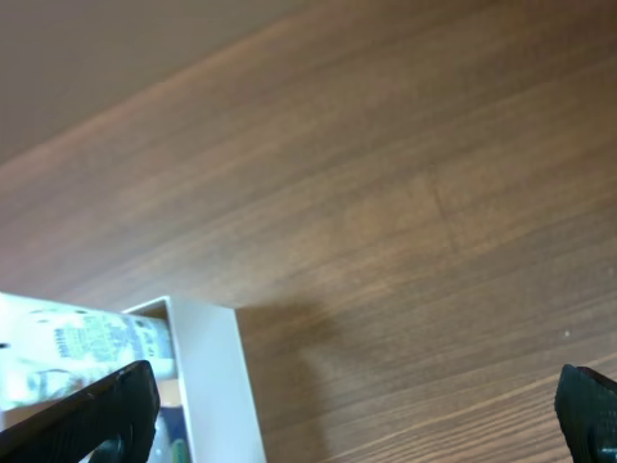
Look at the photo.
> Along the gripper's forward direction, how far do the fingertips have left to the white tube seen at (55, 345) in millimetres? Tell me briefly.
About 134 mm.
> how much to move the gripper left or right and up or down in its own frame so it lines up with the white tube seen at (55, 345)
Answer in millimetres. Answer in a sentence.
Move 198 mm to the left and 104 mm down.
